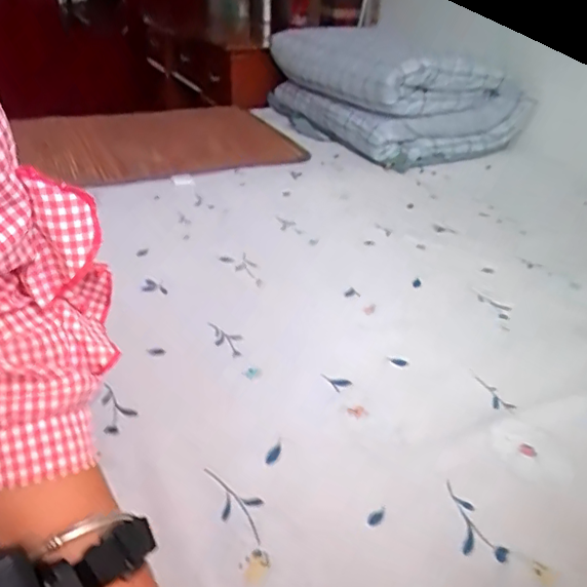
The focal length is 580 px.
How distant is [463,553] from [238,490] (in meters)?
0.21

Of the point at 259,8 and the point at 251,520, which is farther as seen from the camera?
the point at 259,8

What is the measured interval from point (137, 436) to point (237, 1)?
2347mm

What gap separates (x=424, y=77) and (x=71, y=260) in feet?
3.63

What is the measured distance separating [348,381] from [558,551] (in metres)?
0.29

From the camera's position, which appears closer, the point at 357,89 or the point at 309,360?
the point at 309,360

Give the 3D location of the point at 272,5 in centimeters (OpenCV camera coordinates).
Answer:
(-8.1, -110.9, 223.0)

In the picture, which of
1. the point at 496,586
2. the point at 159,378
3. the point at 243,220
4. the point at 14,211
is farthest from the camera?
the point at 243,220

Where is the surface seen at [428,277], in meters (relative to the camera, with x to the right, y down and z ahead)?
(0.212, -0.025, 0.909)

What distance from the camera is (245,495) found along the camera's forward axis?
1.853ft

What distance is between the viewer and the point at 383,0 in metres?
1.78

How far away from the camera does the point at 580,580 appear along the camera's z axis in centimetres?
48.1

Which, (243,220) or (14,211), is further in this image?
(243,220)

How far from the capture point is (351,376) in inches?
28.32

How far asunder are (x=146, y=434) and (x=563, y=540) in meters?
0.42

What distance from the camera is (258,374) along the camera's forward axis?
72.3cm

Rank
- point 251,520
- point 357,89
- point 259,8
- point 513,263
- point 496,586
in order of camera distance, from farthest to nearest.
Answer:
1. point 259,8
2. point 357,89
3. point 513,263
4. point 251,520
5. point 496,586

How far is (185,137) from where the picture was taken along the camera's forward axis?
156.5cm

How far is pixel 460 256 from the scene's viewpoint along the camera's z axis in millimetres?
1034

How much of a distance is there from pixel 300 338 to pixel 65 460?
0.51 m

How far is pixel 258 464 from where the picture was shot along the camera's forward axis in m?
0.60

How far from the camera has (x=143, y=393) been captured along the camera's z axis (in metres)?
0.69

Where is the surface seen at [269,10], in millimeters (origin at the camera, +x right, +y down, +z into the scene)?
(-94, -1101, 2255)
